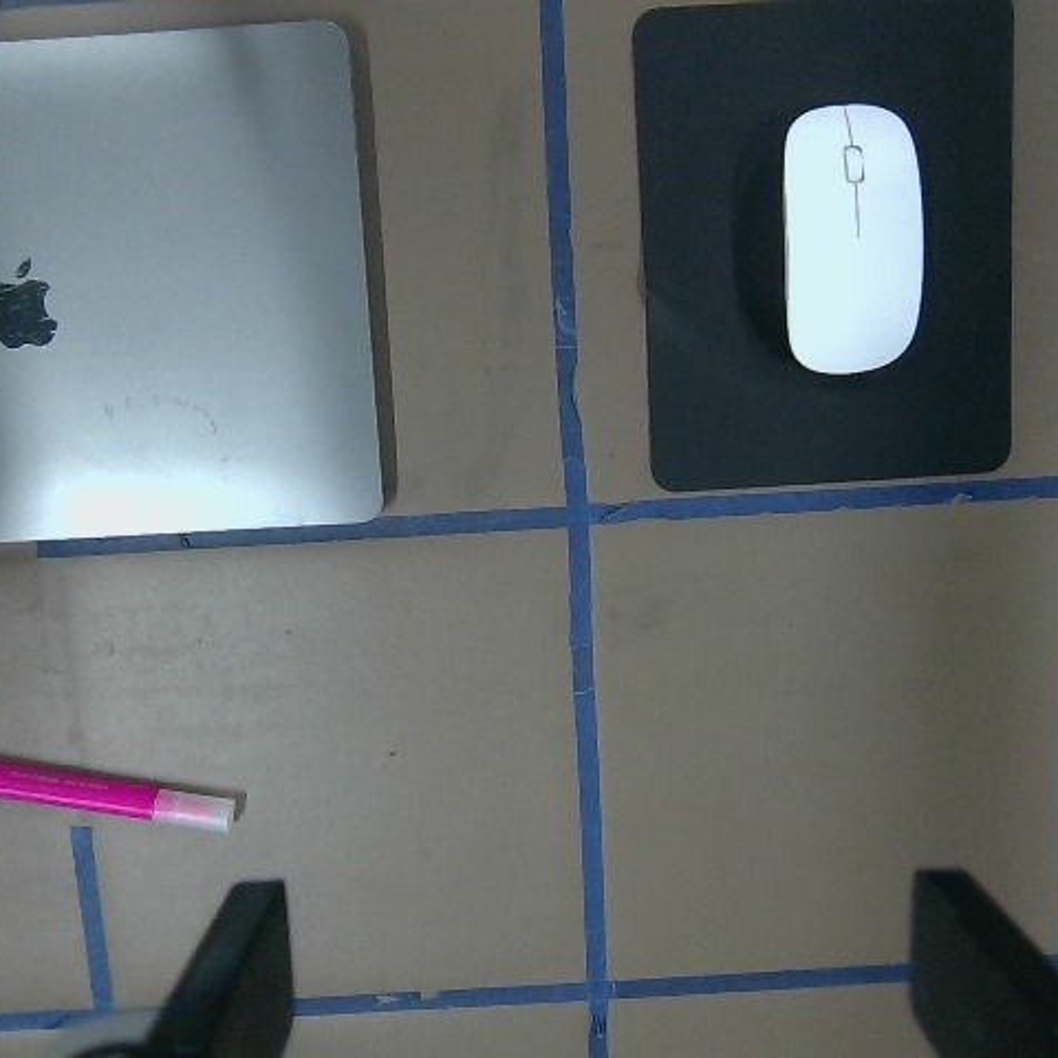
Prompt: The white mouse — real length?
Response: 11.0 cm

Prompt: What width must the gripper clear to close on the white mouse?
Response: 5.8 cm

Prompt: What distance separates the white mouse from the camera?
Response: 42.6 cm

